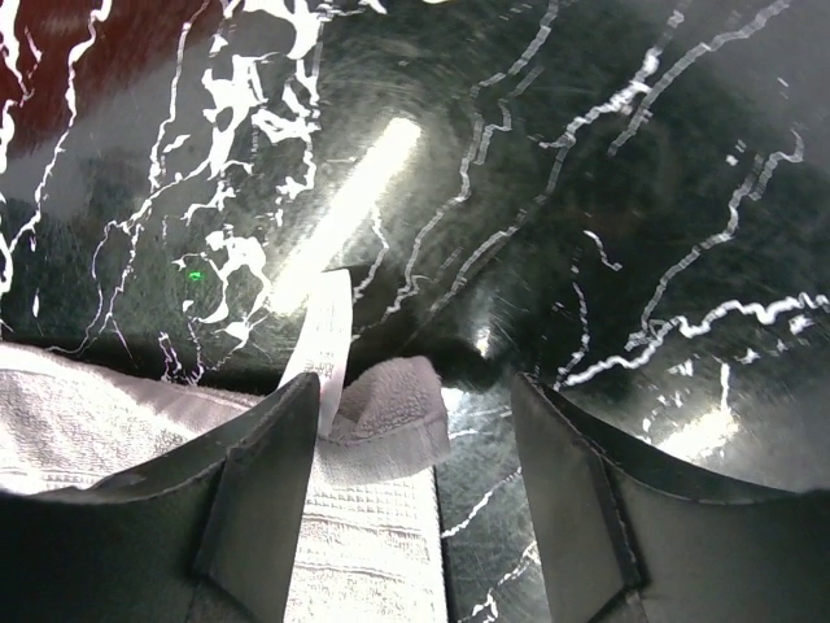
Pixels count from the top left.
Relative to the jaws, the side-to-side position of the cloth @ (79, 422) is 15.4 cm left.
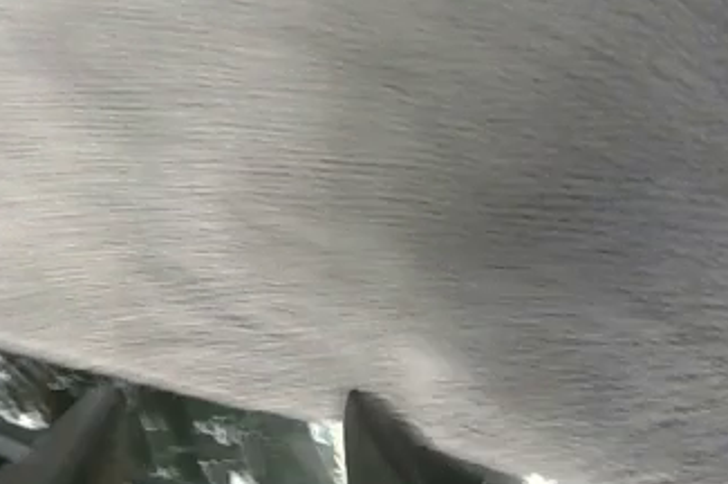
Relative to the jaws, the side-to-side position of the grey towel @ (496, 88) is 4.4 cm right.
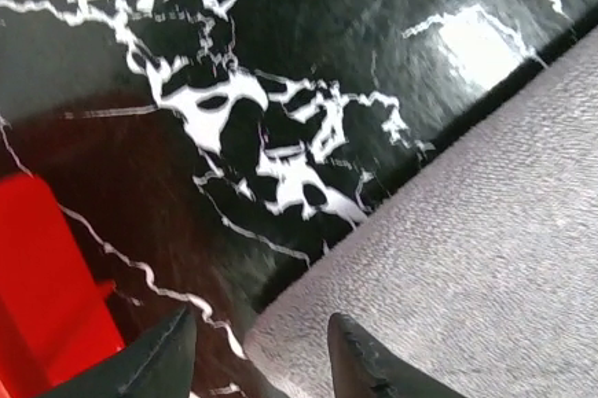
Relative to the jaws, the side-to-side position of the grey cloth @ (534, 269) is 8.2 cm right.
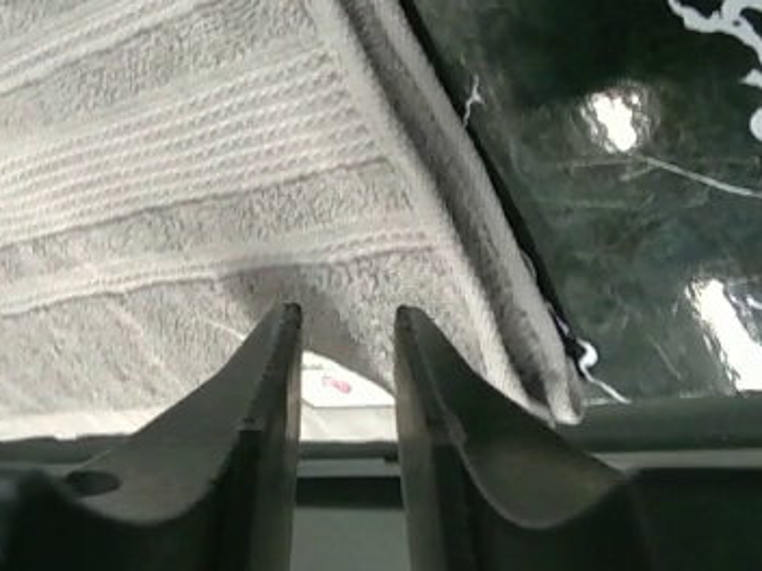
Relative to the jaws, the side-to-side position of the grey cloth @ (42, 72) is 7.7 cm left.
